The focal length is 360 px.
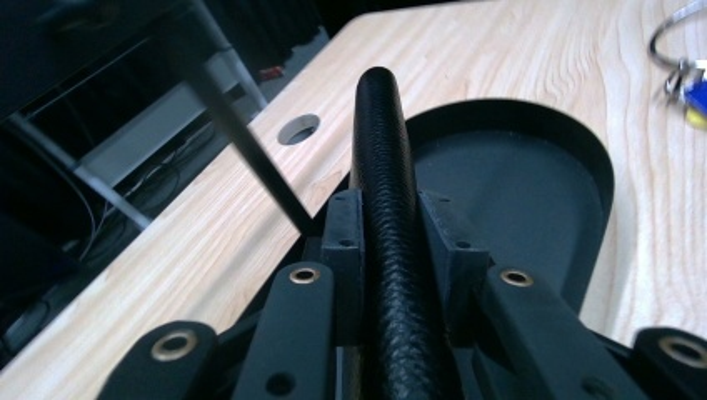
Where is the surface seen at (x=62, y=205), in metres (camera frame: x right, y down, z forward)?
(-1.181, 0.022, 1.454)

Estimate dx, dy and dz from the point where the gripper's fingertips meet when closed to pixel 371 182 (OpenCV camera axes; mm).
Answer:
(-4, -13, 8)

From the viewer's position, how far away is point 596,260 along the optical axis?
18.4 centimetres

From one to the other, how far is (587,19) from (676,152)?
0.183 m

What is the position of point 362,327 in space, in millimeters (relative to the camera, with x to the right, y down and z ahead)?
(2, 28, 80)

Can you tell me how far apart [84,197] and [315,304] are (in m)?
1.827

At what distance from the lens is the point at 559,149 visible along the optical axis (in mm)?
239

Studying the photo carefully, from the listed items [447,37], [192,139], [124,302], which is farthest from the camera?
[192,139]

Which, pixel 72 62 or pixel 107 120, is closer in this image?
pixel 72 62

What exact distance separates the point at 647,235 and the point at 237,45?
1737 millimetres

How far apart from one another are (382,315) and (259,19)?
2044mm

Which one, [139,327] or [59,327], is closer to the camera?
[139,327]

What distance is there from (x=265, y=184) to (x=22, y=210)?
5.455ft

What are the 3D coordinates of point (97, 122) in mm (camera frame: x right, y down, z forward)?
(-1012, -308, 1416)

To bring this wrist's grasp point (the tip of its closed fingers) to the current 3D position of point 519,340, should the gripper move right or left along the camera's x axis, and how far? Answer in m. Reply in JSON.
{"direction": "right", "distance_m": 0.016}

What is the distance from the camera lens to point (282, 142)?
1.244 feet

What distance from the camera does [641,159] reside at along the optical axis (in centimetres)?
21.7

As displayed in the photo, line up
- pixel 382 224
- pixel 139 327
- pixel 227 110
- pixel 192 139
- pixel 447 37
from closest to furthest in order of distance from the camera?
1. pixel 382 224
2. pixel 227 110
3. pixel 139 327
4. pixel 447 37
5. pixel 192 139

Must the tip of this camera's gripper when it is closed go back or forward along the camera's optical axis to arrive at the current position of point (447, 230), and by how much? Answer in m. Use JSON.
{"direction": "back", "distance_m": 0.029}

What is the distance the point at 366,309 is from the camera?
0.268 feet

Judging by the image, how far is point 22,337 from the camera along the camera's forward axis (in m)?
1.234

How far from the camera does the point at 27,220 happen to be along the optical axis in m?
1.372

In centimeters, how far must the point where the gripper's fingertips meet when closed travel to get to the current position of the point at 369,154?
3.8

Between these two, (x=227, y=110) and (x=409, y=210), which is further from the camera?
(x=227, y=110)

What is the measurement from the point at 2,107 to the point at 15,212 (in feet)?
5.531

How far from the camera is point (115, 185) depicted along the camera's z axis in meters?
1.391

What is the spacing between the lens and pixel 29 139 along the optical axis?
123.8cm
